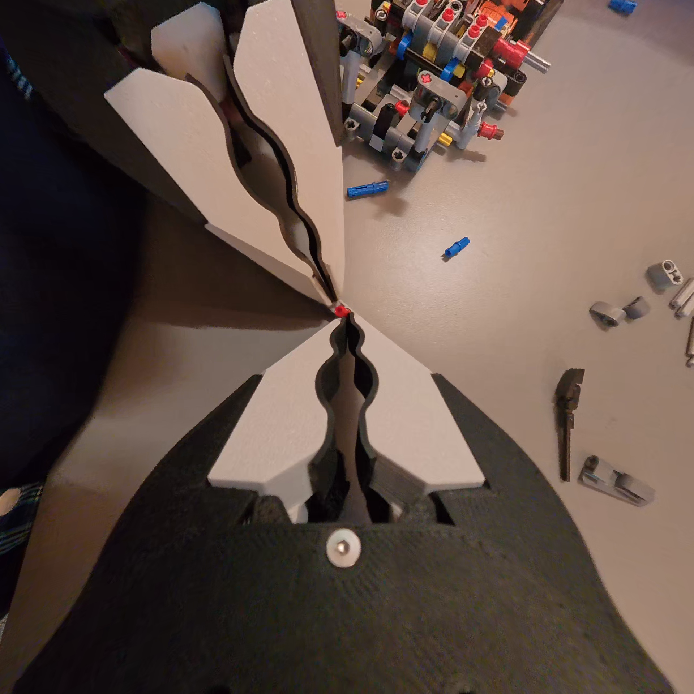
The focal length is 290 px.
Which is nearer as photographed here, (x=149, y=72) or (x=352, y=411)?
(x=149, y=72)

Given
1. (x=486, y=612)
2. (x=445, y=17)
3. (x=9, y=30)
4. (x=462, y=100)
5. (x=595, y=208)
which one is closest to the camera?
(x=486, y=612)

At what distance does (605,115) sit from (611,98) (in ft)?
0.04

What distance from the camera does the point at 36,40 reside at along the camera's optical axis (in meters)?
0.08

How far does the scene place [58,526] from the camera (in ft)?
0.47

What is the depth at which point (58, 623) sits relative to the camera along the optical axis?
137mm

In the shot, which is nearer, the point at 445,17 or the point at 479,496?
the point at 479,496

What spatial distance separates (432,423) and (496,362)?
0.341 ft

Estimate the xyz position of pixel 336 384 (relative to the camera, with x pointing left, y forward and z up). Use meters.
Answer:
(0.004, 0.110, -0.014)

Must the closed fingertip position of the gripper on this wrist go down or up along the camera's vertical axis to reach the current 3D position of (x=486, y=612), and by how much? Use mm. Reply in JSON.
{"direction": "down", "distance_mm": 54}

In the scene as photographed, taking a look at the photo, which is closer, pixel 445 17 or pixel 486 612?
pixel 486 612

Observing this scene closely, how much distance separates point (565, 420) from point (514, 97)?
0.20 meters

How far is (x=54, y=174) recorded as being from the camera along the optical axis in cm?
12.0

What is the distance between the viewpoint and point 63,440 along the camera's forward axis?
0.15m

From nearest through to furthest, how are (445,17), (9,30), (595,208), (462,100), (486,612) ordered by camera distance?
(486,612) < (9,30) < (462,100) < (445,17) < (595,208)

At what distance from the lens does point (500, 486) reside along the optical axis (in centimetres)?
6.3

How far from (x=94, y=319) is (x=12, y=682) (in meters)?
0.17

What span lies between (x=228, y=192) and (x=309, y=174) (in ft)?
0.10

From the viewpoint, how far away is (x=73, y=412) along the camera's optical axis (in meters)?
0.14

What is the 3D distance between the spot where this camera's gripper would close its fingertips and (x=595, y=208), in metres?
0.17

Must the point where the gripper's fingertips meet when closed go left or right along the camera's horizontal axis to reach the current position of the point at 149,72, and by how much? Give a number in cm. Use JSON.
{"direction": "left", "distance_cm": 5.8}

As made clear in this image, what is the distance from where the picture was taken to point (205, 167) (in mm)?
100

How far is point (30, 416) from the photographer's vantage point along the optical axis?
0.402ft

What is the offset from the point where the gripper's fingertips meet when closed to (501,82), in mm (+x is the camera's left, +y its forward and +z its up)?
(-88, 16, 138)

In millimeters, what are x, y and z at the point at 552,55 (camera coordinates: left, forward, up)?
(-134, 190, 191)

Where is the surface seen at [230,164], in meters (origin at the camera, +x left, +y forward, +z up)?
(0.041, 0.101, 0.064)

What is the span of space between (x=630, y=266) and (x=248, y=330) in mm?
225
